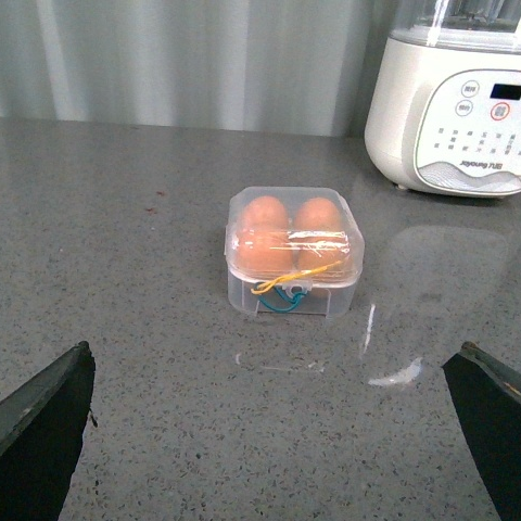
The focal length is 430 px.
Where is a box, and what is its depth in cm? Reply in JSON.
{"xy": [293, 239], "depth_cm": 30.8}
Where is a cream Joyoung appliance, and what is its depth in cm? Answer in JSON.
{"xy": [472, 109], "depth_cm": 45.7}
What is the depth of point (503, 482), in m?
0.08
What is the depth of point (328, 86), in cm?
71.6
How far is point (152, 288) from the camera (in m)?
0.35
